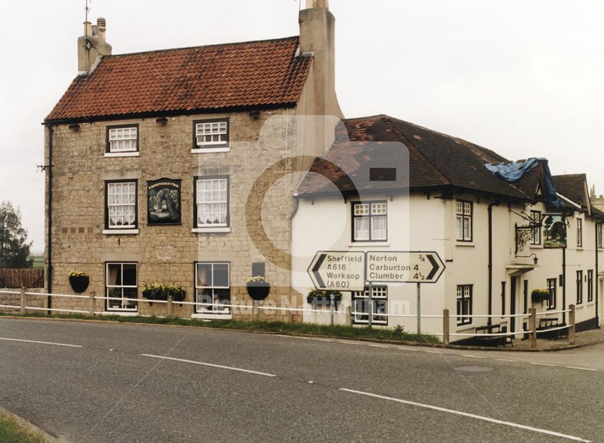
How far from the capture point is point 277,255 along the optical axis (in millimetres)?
25167

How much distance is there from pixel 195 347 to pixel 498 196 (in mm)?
14691

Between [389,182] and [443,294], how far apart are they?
4322 mm

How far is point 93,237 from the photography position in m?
27.8

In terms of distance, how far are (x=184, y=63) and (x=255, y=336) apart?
14.5 metres

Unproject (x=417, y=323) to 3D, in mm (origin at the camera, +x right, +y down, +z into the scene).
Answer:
(3746, 3292, 21618)

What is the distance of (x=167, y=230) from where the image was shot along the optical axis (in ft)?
88.2

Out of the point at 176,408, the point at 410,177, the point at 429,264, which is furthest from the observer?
the point at 410,177

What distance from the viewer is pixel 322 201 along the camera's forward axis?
24885 millimetres

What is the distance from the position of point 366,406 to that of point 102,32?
26517mm

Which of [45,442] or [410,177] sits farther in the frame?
[410,177]

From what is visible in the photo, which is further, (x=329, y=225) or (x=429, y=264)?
(x=329, y=225)

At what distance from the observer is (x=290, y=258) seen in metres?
25.1

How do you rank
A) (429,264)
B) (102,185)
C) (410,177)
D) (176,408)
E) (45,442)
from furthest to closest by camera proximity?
(102,185), (410,177), (429,264), (176,408), (45,442)

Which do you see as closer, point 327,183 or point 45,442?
point 45,442

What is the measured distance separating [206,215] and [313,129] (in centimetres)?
554

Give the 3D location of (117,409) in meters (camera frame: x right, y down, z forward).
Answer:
(-2.85, 2.91, 10.33)

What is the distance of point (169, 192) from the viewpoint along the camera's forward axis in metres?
26.9

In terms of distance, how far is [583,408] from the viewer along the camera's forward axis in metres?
10.5

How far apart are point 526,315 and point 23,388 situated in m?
15.1

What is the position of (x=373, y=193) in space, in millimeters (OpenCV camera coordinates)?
(2539, -1014, 23831)

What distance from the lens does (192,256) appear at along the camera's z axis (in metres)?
26.4

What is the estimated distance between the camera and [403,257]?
20.1 m
